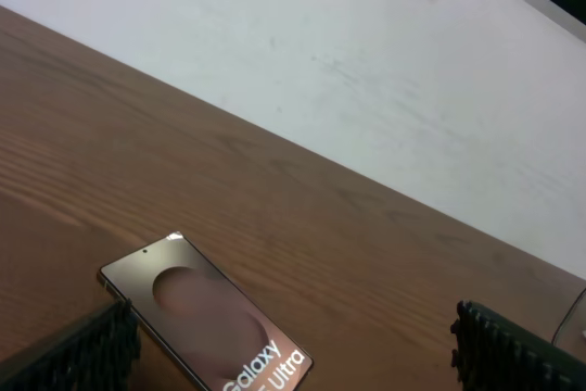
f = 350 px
The phone at (230, 349): still ahead of the fingertips after they advance 7.2 centimetres in the direction they face?
=> Yes
How far must the arm move sideways so the gripper is aligned with the phone at (230, 349) (cm)?
=> 5.1 left
how much up/down does the arm need to go, in the gripper's own frame, to face the phone at (230, 349) straight on
[cm]
=> 13.7 down
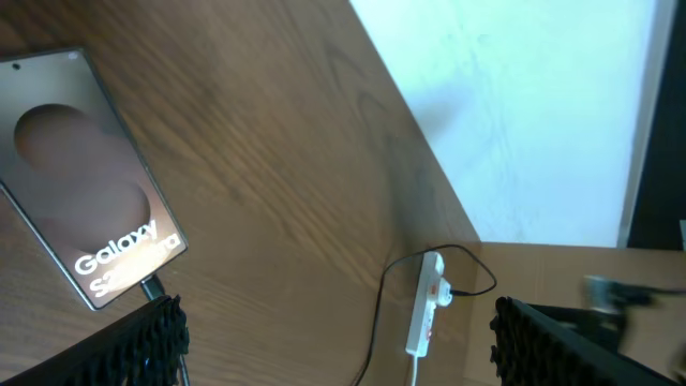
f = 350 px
The phone at (77, 181): still ahead of the fingertips after they advance 5.8 centimetres in the direction they face?
=> Yes
How far must the arm move sideways so the gripper is aligned with the phone at (77, 181) (cm)?
=> 17.6 left
